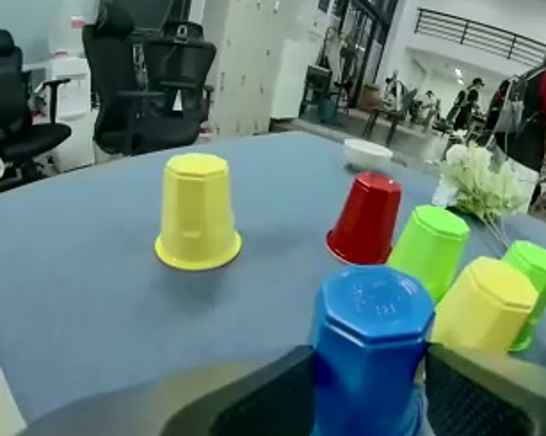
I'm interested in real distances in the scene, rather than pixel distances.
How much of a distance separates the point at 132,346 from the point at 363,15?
6.160m

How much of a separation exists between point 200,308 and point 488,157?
48.3 centimetres

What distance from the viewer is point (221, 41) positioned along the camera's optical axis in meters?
2.519

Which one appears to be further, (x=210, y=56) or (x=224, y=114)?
(x=224, y=114)

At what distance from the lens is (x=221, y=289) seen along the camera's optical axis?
0.214 m

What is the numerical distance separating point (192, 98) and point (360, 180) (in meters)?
2.170

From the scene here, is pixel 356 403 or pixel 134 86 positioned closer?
pixel 356 403

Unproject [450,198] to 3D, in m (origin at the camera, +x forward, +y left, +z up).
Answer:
(0.384, -0.295, 0.035)

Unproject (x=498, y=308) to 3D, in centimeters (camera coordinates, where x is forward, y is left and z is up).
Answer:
(10.4, -11.5, -5.0)

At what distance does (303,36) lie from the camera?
3.289m

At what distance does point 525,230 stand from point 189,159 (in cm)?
55.3

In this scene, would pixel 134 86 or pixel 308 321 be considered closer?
pixel 308 321

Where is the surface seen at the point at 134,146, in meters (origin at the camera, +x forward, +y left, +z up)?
(1.476, 0.767, 0.375)

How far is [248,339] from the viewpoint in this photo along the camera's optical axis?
6.88 inches

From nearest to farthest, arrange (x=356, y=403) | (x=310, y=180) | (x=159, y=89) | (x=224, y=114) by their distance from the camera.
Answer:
(x=356, y=403) < (x=310, y=180) < (x=159, y=89) < (x=224, y=114)

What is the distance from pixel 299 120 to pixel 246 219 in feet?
12.573

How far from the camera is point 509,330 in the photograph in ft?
0.338

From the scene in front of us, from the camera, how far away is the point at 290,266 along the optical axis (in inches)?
9.57

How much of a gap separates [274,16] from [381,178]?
11.078ft

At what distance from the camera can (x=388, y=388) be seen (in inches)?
3.29

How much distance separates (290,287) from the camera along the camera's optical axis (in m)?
0.220

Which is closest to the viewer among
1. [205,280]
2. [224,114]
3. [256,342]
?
[256,342]

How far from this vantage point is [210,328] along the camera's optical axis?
0.593 ft
